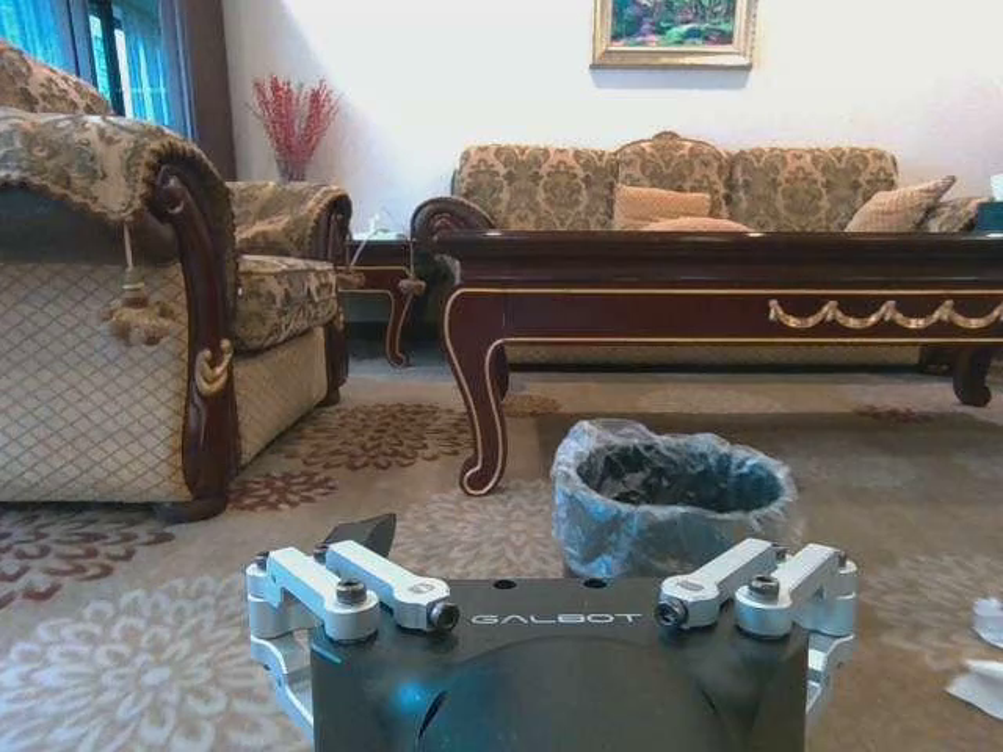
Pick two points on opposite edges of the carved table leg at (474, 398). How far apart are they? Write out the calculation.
Actual span ≈ 39.8 cm
Opposite edges: (471, 293), (478, 493)
Span in pixels = √((478 - 471)² + (493 - 293)²) = 200 px
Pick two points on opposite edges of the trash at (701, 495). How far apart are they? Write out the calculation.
Actual span ≈ 22.6 cm
Opposite edges: (556, 500), (797, 493)
Span in pixels = √((797 - 556)² + (500 - 493)²) = 241 px
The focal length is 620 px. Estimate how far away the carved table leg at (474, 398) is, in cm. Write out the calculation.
Distance = focal length × actual span / span in pixels = 620 × 39.8 / 200 = 123.4 cm
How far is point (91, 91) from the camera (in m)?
1.73
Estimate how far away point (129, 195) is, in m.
0.83
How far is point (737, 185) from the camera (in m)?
2.89
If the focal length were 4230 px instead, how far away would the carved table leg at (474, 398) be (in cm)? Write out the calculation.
Distance = focal length × actual span / span in pixels = 4230 × 39.8 / 200 = 841.8 cm
